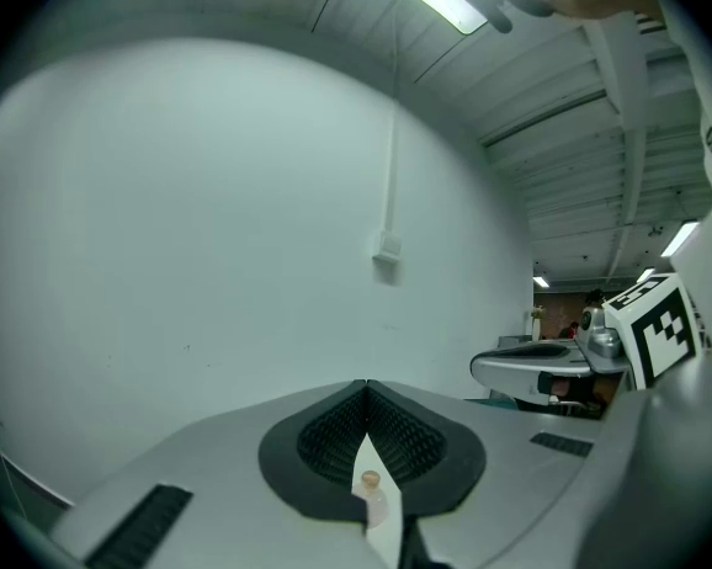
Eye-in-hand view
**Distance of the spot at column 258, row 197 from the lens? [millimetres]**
452

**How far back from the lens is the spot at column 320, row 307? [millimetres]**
519

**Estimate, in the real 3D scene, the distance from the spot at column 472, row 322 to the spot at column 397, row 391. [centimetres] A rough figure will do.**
97

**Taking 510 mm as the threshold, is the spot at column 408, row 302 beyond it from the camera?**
Yes

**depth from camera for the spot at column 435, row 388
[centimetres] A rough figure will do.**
72

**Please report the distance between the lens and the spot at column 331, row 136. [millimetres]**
556

